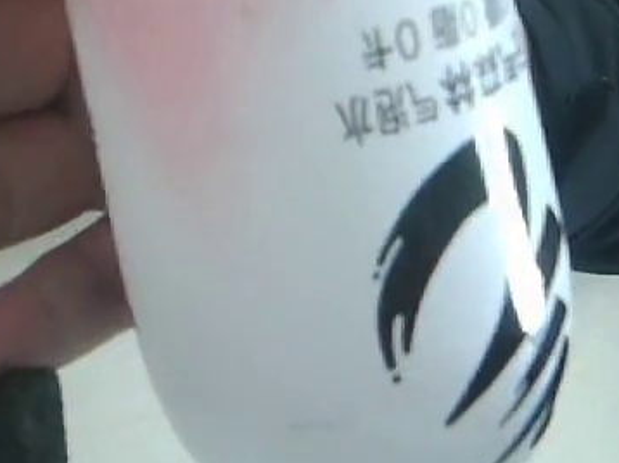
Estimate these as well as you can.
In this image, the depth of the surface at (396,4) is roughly 79mm.
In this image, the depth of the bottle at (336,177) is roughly 81mm.
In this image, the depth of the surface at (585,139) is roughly 270mm.
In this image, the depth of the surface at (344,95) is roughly 80mm.
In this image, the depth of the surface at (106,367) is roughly 215mm.
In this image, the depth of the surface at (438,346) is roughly 87mm.
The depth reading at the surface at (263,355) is 89mm.
